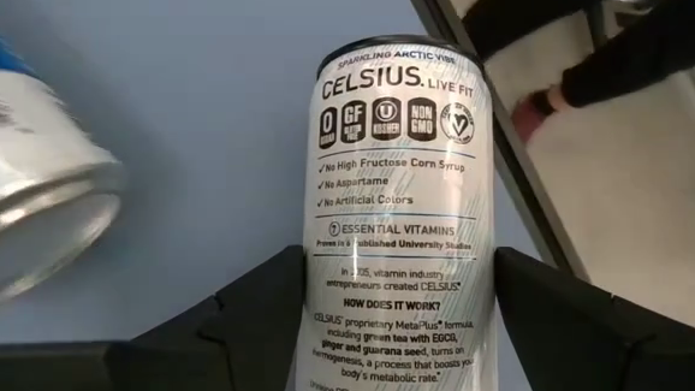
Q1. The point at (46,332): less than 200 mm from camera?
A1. yes

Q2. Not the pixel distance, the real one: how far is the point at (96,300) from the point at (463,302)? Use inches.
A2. 4.0 in

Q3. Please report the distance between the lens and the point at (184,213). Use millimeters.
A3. 119 mm

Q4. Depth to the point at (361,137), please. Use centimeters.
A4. 9.1 cm

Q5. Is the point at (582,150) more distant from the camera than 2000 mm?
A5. no

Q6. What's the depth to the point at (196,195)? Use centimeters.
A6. 12.0 cm

